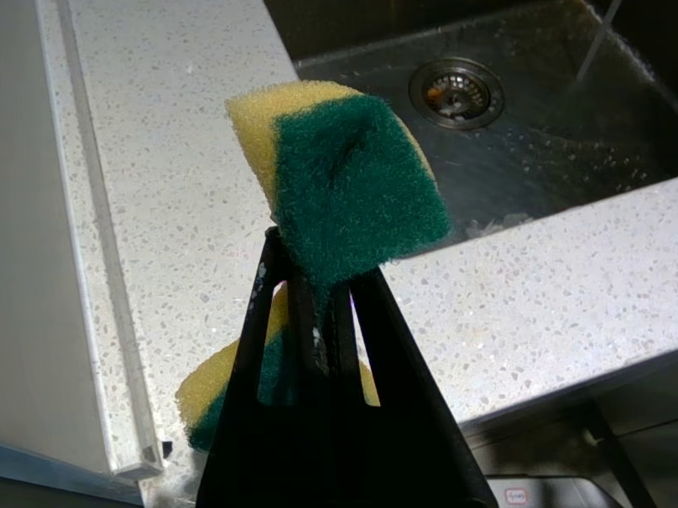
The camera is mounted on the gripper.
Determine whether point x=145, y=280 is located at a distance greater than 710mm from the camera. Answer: no
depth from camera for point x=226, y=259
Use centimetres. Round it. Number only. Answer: 34
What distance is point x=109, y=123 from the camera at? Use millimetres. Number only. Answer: 382
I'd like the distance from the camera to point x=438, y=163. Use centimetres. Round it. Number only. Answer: 67
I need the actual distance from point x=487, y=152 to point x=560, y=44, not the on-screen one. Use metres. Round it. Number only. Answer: 0.22
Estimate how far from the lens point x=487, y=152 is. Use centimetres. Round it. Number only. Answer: 69
